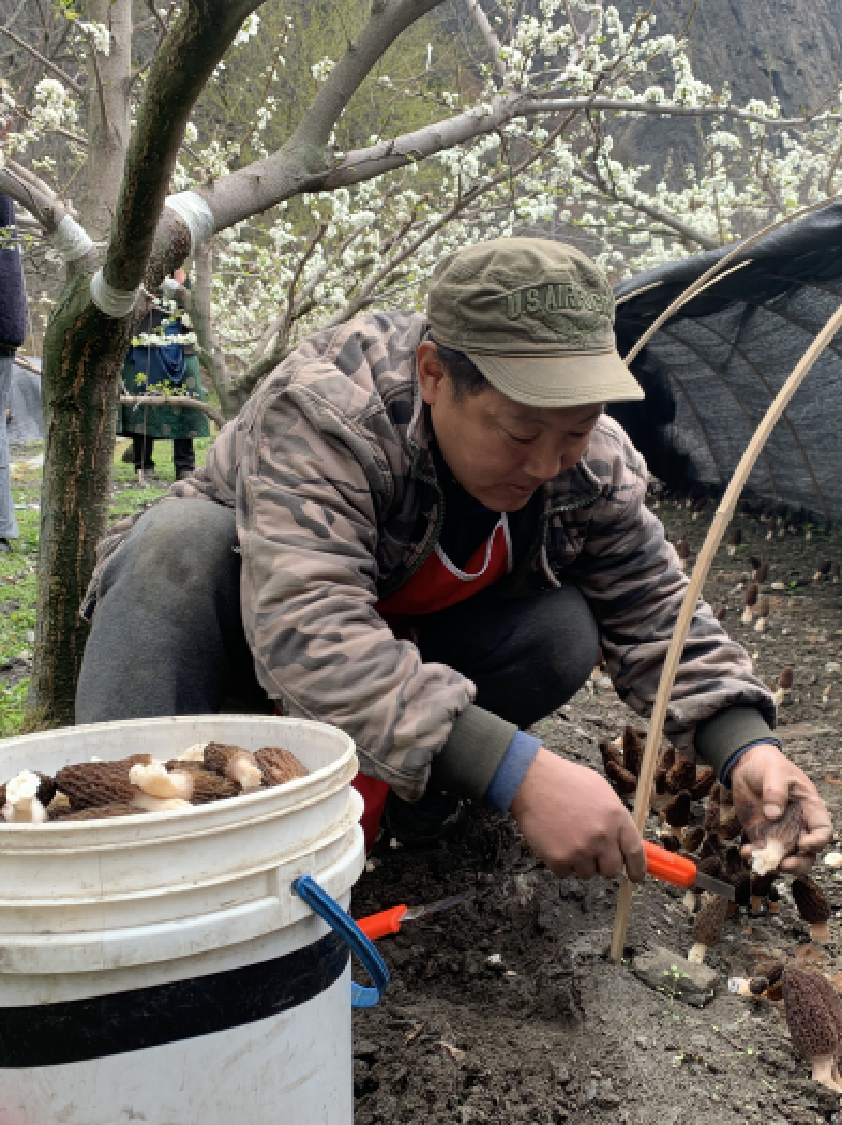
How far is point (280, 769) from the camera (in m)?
1.54
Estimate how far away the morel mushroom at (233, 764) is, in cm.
157.8
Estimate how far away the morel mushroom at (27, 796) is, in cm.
142.6
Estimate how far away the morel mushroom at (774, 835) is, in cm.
220.1
